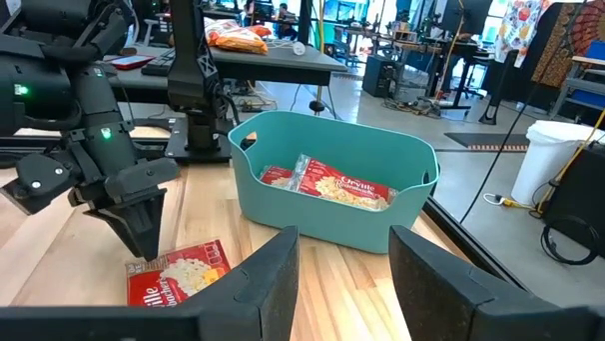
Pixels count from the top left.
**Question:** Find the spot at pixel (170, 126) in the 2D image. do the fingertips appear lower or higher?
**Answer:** Lower

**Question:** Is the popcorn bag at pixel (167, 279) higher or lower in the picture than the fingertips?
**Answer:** Lower

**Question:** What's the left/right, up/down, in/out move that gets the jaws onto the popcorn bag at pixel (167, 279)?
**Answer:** Left: 0.173 m, then down: 0.165 m, then forward: 0.193 m

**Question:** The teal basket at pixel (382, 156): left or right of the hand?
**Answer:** Right

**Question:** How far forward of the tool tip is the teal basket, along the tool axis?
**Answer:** Approximately 0.419 m

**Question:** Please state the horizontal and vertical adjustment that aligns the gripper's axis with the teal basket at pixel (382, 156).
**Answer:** Right: 0.097 m, then down: 0.093 m

